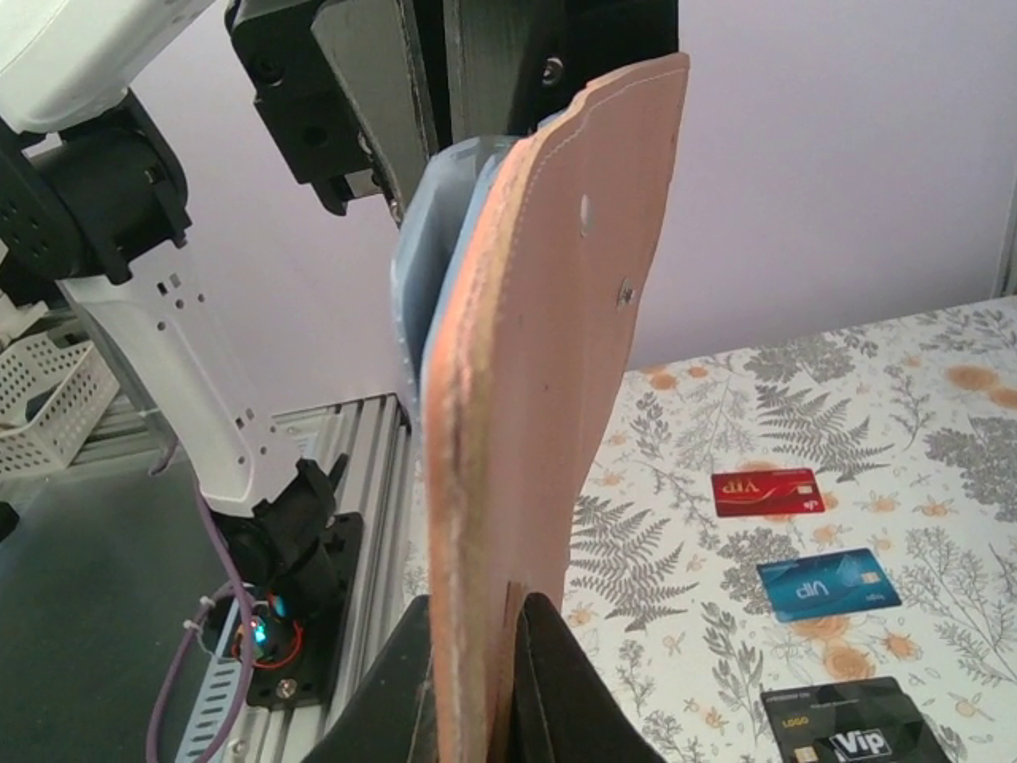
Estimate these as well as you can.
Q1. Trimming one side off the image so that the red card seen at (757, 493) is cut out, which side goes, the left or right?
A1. Right.

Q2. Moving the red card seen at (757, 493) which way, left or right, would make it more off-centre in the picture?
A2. Right.

